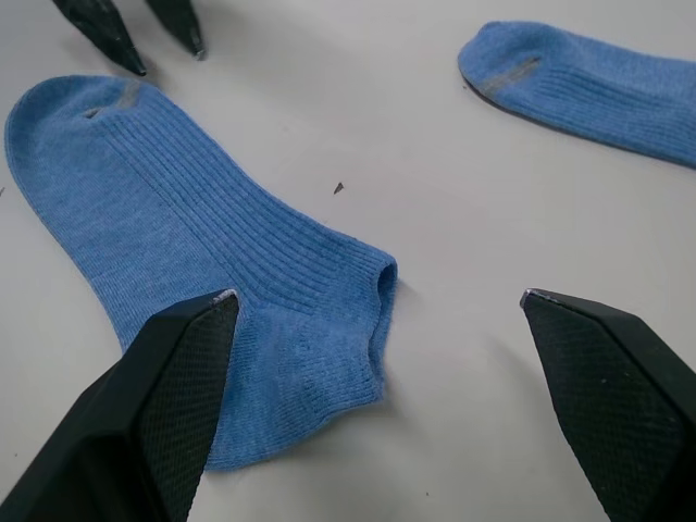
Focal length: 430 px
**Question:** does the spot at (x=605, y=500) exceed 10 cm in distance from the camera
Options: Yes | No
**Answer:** No

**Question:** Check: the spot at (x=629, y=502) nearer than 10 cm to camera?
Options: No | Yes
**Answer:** Yes

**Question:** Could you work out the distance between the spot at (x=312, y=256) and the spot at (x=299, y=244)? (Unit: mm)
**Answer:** 8 mm.

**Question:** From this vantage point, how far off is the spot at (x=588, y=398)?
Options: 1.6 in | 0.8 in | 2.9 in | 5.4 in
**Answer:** 2.9 in

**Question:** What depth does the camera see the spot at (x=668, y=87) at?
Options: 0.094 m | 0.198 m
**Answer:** 0.198 m

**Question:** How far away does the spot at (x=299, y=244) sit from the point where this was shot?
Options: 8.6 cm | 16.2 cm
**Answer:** 16.2 cm

